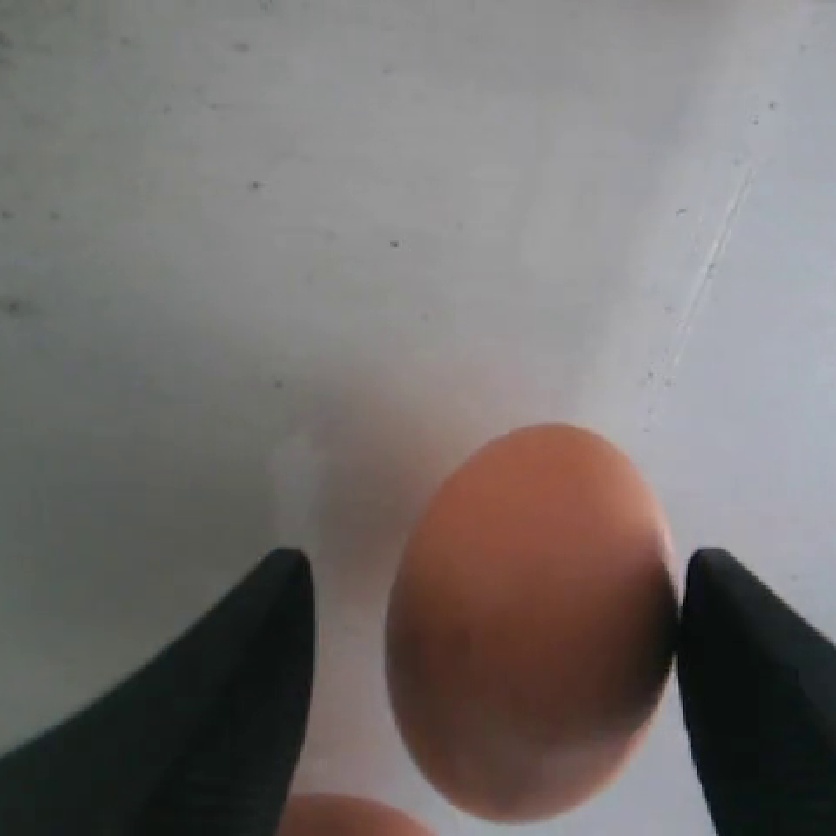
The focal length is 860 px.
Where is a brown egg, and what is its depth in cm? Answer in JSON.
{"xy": [530, 636], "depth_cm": 10.6}
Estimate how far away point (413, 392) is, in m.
0.138
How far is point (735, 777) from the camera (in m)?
0.091
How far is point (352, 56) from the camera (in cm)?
11.9
